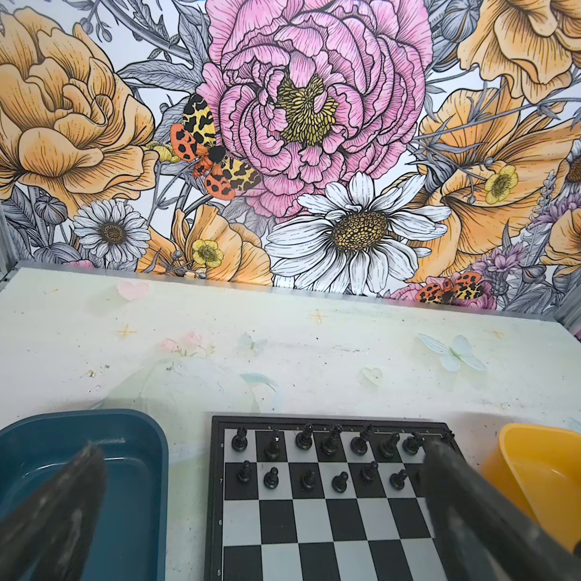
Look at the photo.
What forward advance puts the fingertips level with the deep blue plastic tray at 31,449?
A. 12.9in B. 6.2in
B
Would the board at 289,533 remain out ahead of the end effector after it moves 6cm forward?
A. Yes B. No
A
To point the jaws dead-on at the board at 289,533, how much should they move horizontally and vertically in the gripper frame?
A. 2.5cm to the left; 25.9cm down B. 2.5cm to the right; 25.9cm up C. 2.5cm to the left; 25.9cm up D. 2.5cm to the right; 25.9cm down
D
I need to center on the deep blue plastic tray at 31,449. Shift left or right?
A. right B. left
B
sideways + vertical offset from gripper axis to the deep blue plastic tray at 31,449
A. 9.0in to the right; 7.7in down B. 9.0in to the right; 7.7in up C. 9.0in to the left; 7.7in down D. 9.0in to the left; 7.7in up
C
